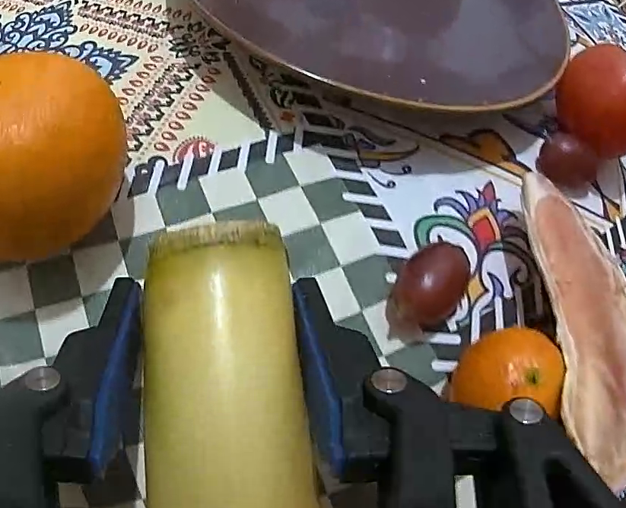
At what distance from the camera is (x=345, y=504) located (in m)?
0.112

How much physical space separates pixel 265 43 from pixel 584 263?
0.128 metres

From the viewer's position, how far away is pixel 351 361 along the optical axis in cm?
9.2

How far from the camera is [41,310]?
11.6 centimetres

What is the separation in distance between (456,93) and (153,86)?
112 millimetres

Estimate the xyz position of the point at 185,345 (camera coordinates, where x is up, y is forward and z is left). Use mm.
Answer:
(-20, 96, 26)

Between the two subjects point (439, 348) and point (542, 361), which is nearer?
point (542, 361)

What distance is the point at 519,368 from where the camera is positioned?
0.108 metres

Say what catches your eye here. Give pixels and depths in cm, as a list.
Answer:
- small orange (507, 372): 10.8 cm
- peeled pomelo segment (591, 330): 11.5 cm
- red fruit (606, 100): 15.1 cm
- purple plate (370, 42): 17.6 cm

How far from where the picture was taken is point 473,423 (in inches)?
3.16

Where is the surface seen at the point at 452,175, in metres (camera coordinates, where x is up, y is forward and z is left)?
(0.027, 0.163, -0.051)

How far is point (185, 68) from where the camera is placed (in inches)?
6.44

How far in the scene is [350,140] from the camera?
162 mm

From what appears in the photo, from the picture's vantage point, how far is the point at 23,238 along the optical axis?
98 millimetres

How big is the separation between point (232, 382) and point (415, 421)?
0.127 ft

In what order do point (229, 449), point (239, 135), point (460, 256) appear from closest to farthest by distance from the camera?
point (229, 449), point (460, 256), point (239, 135)

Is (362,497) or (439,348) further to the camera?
(439,348)

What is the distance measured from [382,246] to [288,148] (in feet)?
0.151
